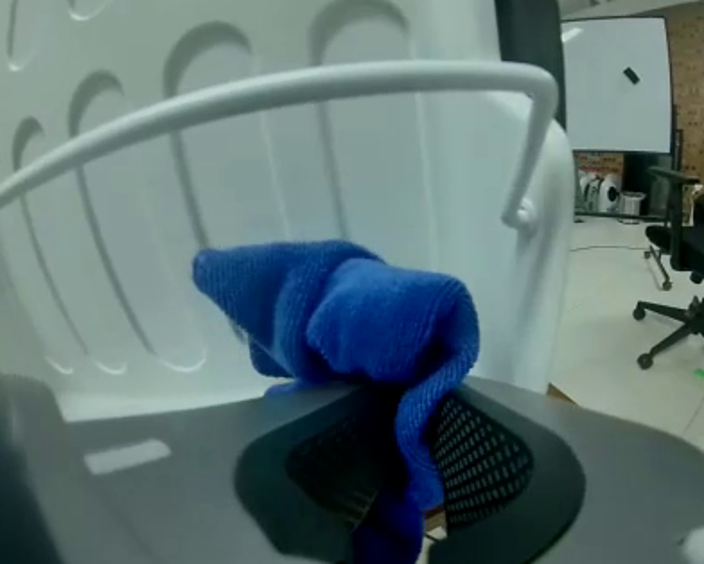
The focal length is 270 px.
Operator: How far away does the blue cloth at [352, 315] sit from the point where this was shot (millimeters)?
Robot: 87
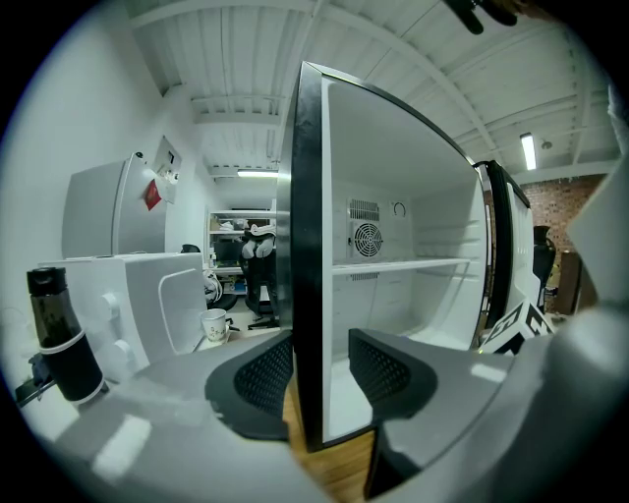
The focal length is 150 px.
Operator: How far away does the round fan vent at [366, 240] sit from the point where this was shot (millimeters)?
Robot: 339
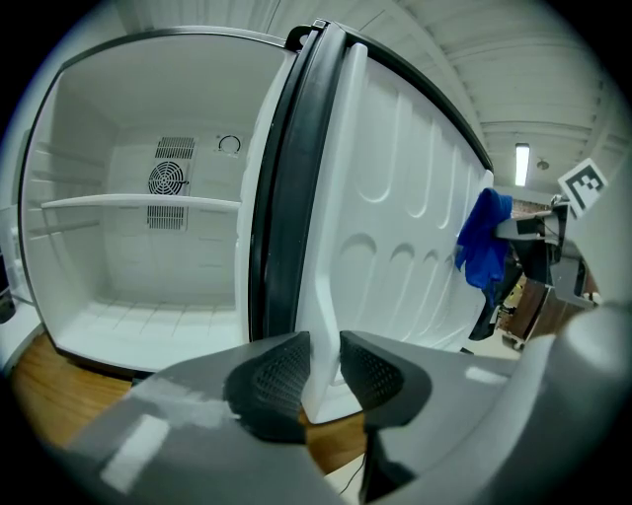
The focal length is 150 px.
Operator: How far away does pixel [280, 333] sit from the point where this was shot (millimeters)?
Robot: 118
